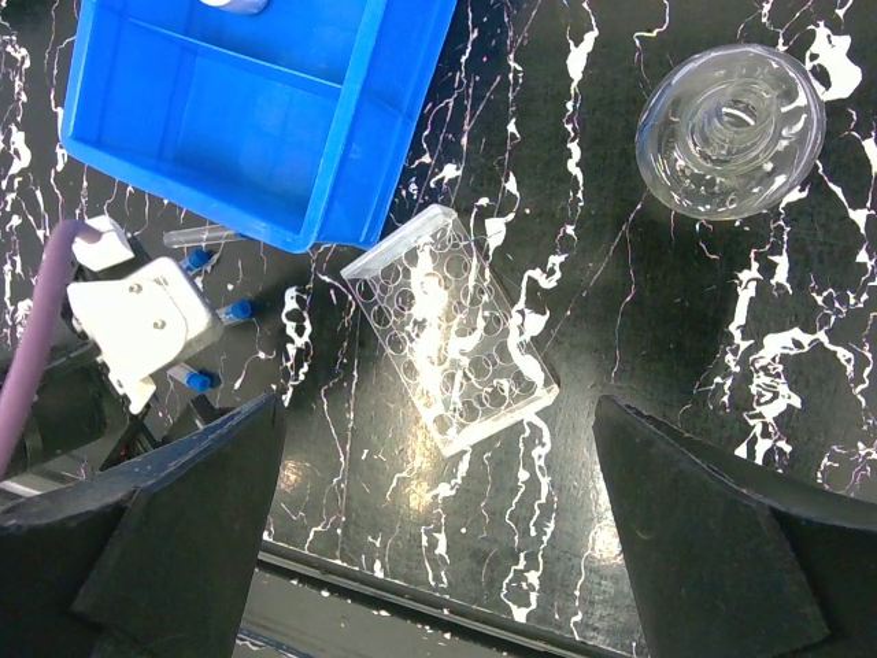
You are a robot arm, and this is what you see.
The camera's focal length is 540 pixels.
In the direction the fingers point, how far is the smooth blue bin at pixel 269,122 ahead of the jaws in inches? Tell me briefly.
Close to 10.8 inches.
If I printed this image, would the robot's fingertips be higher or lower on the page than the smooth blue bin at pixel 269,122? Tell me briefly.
In the image, the robot's fingertips appear lower than the smooth blue bin at pixel 269,122.
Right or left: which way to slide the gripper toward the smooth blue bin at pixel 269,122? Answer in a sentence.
Pretty sure it's left.
